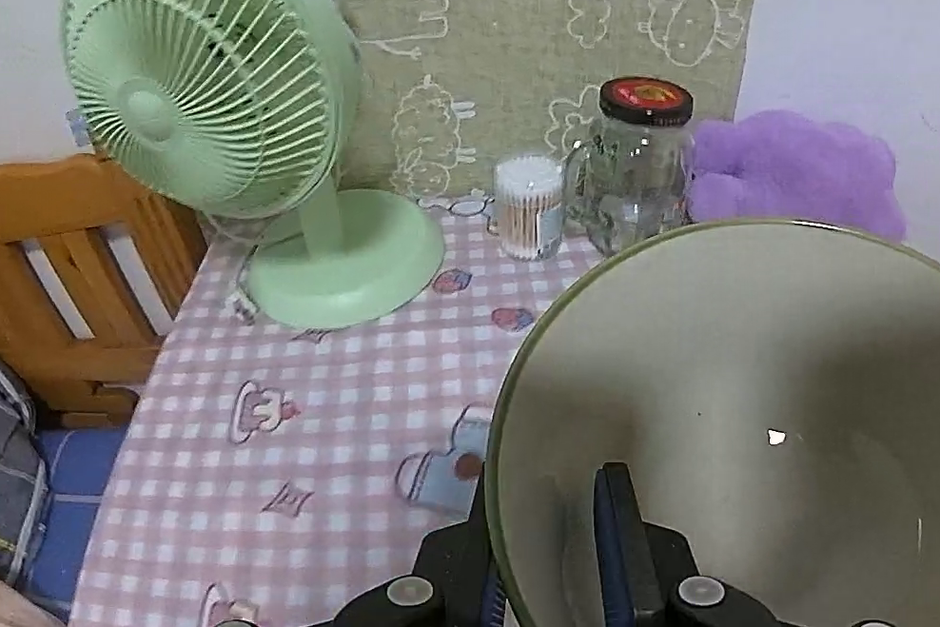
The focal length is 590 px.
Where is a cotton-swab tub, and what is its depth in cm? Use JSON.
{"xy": [527, 209], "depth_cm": 44.6}
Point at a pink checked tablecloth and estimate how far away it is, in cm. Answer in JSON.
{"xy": [316, 423], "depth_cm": 36.0}
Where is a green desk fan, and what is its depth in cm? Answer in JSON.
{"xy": [211, 81], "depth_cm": 23.1}
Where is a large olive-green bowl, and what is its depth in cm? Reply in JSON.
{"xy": [773, 404], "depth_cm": 14.6}
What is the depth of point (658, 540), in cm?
9.0
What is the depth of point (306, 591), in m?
0.28
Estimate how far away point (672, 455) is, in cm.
14.4
